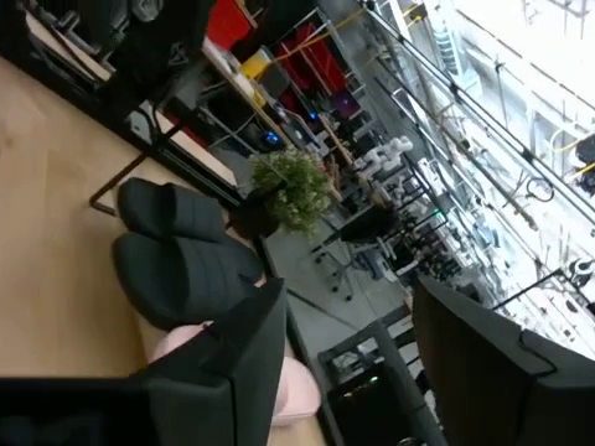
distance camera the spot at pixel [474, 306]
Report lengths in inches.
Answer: Approx. 3.3 in.
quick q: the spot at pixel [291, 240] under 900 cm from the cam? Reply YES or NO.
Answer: YES.
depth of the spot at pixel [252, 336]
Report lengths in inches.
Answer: Approx. 2.8 in.
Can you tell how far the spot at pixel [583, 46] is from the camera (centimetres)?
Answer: Approx. 347.6 cm.
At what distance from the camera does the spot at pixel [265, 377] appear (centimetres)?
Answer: Approx. 7.9 cm.
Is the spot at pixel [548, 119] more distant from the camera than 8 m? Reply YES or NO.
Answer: NO.
